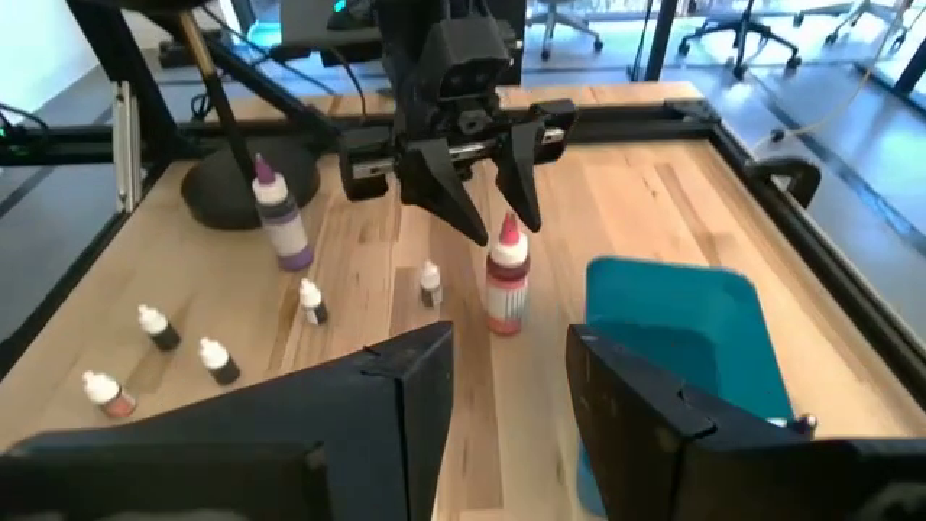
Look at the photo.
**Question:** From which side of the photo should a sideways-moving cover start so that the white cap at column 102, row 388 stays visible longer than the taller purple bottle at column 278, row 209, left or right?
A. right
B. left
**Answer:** A

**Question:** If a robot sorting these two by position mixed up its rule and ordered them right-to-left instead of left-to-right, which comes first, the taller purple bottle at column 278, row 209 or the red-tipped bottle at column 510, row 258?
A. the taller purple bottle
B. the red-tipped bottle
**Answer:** B

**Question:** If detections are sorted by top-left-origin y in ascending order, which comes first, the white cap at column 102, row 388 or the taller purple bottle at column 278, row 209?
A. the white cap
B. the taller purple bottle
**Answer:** B

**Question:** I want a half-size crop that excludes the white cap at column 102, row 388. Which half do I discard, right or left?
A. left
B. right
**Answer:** A

